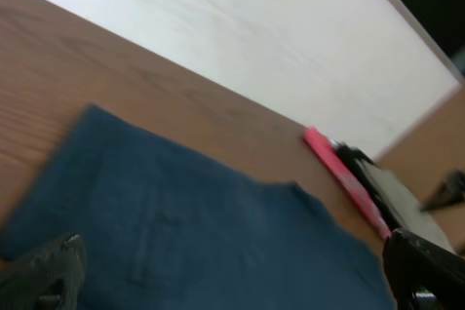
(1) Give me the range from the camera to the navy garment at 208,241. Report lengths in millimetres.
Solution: 322 mm
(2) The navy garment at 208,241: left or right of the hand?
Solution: left
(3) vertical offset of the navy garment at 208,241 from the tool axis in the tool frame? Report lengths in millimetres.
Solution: 166 mm down
